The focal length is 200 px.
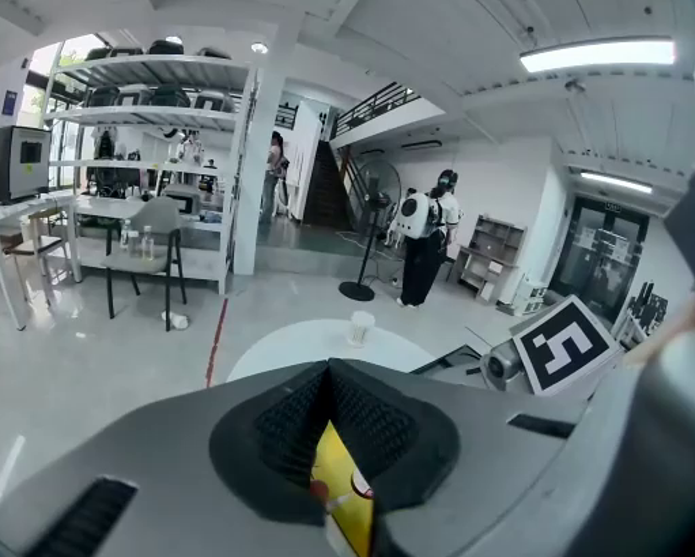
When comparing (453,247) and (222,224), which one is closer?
(222,224)

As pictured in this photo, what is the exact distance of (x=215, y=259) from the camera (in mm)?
1830

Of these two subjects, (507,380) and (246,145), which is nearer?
(507,380)

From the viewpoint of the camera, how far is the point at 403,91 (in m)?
3.654

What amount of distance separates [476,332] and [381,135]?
180.26 inches

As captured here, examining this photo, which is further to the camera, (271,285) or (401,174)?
(401,174)

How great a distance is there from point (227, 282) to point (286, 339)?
1772mm

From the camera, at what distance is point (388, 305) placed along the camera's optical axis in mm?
2359

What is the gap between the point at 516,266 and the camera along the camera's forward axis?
2.847 meters

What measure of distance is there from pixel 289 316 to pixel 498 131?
4472 millimetres

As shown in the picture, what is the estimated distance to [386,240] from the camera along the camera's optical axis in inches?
167.68

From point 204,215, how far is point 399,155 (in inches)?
212.06

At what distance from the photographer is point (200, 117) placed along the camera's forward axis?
3.694 feet

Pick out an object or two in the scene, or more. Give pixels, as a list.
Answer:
- yellow box (342, 497)

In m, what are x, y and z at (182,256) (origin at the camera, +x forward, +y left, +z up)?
(1.666, 1.619, 0.182)

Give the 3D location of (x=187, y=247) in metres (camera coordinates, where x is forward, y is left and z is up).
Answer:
(1.865, 1.762, 0.311)

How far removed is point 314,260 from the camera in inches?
100.89

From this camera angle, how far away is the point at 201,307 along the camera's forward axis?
1.426 meters
